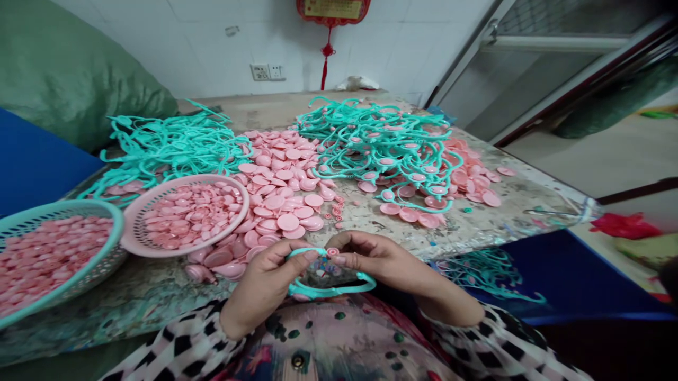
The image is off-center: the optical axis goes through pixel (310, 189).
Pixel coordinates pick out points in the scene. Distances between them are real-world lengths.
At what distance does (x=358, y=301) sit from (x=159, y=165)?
64.7 cm

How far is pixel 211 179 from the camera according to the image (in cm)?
37.6

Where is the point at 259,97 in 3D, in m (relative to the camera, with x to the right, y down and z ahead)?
(-0.304, -0.724, 0.990)

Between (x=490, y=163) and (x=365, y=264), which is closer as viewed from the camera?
(x=365, y=264)

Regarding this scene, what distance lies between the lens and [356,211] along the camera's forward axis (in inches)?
16.04

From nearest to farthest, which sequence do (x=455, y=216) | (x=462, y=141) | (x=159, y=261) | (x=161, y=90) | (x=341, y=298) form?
1. (x=341, y=298)
2. (x=159, y=261)
3. (x=455, y=216)
4. (x=462, y=141)
5. (x=161, y=90)

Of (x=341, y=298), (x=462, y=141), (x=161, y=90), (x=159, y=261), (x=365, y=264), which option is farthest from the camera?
(x=161, y=90)

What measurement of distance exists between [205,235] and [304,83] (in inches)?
46.04

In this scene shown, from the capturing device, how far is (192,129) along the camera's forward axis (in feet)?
1.86

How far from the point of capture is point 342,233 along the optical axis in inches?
8.54

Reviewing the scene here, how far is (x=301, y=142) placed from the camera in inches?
21.96

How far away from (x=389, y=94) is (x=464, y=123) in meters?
1.17

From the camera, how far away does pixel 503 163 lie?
562 millimetres

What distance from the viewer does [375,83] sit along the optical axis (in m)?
1.05

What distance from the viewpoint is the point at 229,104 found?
2.966ft

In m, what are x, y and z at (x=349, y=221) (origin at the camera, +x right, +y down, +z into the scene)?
(0.089, 0.099, 0.386)

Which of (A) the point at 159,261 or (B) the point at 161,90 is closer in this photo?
(A) the point at 159,261

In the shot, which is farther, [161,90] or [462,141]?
[161,90]

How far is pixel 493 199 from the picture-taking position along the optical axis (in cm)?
43.5

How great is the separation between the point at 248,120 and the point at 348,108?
443 millimetres

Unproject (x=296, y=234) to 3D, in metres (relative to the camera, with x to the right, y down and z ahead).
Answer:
(-0.028, 0.122, 0.341)

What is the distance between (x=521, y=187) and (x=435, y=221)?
35.7 centimetres

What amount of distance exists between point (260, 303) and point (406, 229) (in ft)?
1.12
